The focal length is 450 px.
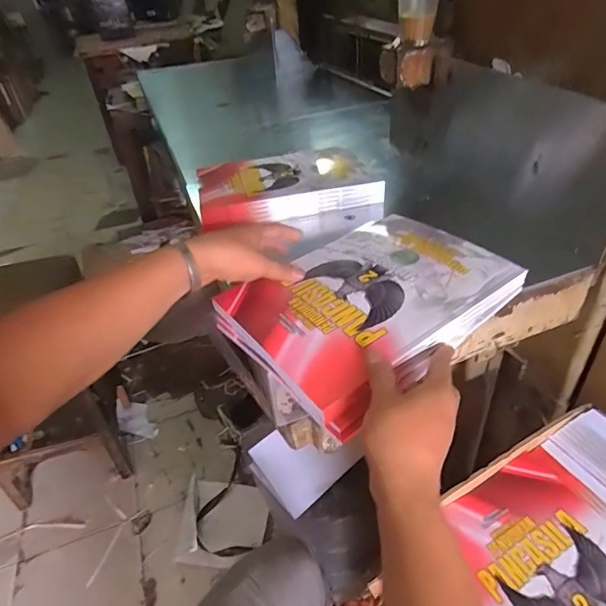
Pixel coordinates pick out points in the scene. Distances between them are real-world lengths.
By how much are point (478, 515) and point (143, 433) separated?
1078 millimetres

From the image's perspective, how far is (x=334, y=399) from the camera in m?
0.40

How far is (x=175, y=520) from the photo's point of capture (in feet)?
3.85

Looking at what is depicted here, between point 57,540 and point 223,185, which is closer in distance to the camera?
point 223,185

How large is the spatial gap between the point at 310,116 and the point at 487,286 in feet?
2.50

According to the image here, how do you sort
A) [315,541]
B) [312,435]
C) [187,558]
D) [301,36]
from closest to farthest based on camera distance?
[312,435] → [315,541] → [187,558] → [301,36]

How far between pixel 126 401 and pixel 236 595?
3.339 ft

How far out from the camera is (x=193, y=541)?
108.6cm

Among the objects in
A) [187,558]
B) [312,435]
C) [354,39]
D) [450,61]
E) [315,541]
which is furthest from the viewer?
[354,39]

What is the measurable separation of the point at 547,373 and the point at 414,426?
56.7 centimetres

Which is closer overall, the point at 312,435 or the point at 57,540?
the point at 312,435

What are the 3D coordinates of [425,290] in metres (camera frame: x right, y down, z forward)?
(0.133, -0.014, 0.488)

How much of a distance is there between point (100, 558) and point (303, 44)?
1547mm

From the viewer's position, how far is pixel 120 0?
2.18 metres

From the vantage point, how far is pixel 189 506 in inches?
47.30

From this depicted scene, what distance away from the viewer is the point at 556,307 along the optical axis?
562mm

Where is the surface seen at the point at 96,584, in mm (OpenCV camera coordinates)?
(-487, 662, 1063)

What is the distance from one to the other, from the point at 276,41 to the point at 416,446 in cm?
128.8

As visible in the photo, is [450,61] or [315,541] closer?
[450,61]

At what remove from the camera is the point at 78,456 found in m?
1.29

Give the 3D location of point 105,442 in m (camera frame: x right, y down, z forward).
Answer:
(-0.499, 0.352, 1.138)

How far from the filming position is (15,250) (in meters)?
2.26

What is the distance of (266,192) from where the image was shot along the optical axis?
27.94 inches
